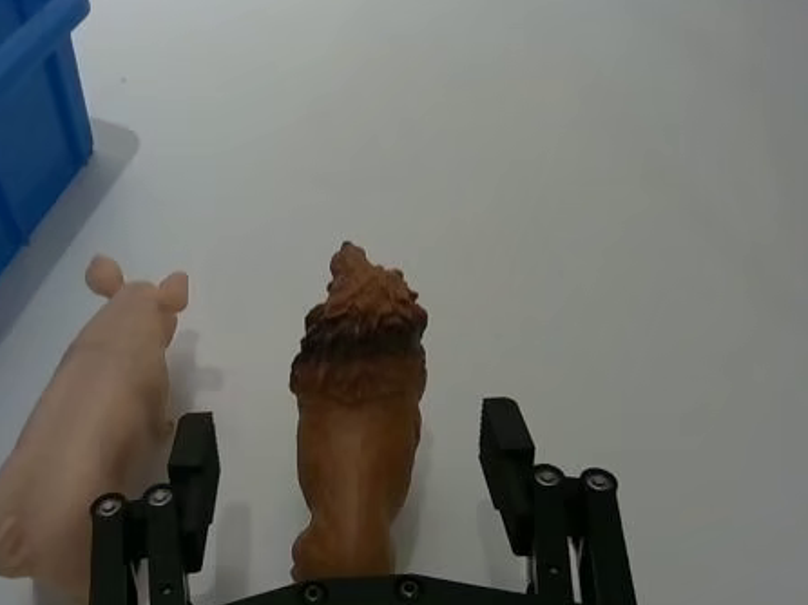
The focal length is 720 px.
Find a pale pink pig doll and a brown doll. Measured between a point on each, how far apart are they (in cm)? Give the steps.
Pale pink pig doll: pixel (96, 426), depth ≈ 16.6 cm
Brown doll: pixel (357, 368), depth ≈ 15.7 cm
Gap across the image ≈ 6.3 cm
Depth gap = 16.6 − 15.7 = 0.9 cm
Distance = √(gap across the image² + depth gap²) = √(6.3² + 0.9²) = 6.4 cm
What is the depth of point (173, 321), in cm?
20.3
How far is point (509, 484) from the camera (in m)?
0.149
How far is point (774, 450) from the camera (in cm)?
22.1
